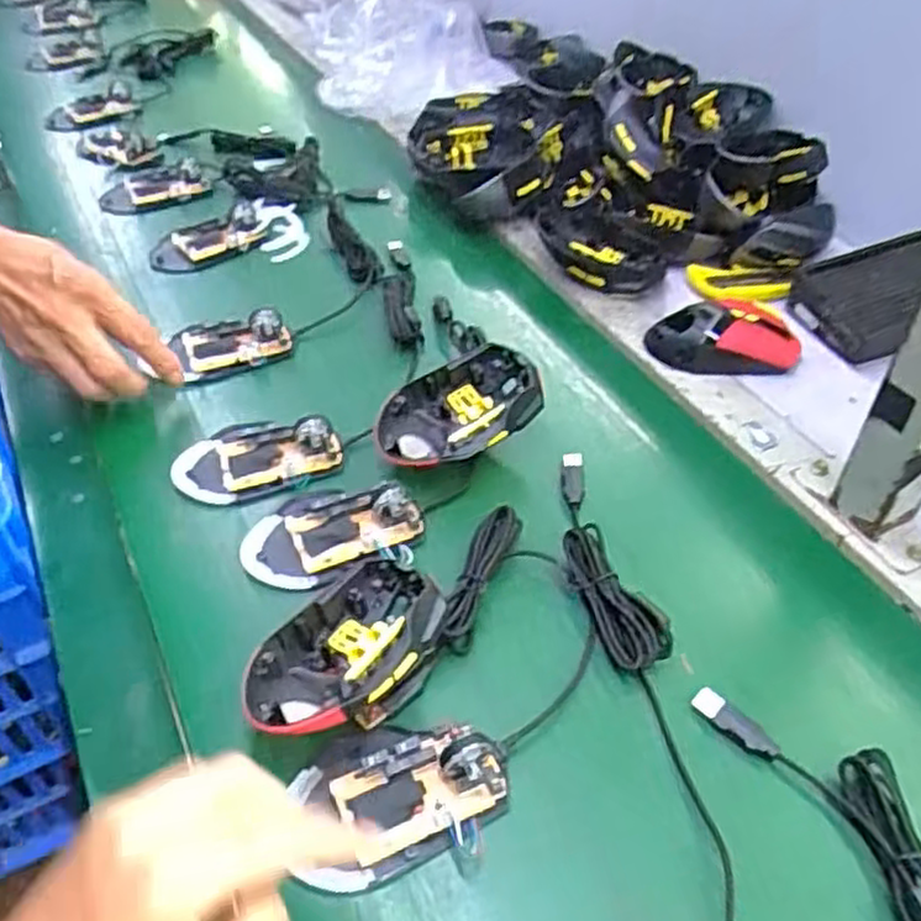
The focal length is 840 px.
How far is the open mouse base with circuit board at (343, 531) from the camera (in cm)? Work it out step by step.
Endpoints: (245, 572), (409, 494)
Physical span ≈ 11.3 cm
Span in pixels = √((409 - 245)² + (572 - 494)²) = 182 px
Distance = focal length × physical span / span in pixels = 840 × 11.3 / 182 = 52.2 cm
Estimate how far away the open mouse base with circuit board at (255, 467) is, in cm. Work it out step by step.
Endpoints: (171, 481), (340, 437)
Physical span ≈ 11.9 cm
Span in pixels = √((340 - 171)² + (481 - 437)²) = 175 px
Distance = focal length × physical span / span in pixels = 840 × 11.9 / 175 = 57.1 cm
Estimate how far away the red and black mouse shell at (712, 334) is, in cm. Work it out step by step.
Endpoints: (643, 338), (798, 339)
Physical span ≈ 12.1 cm
Span in pixels = √((798 - 643)² + (339 - 338)²) = 155 px
Distance = focal length × physical span / span in pixels = 840 × 12.1 / 155 = 65.6 cm
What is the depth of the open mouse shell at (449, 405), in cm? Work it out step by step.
Endpoints: (379, 450), (537, 371)
Physical span ≈ 12.2 cm
Span in pixels = √((537 - 379)² + (450 - 371)²) = 177 px
Distance = focal length × physical span / span in pixels = 840 × 12.2 / 177 = 57.9 cm
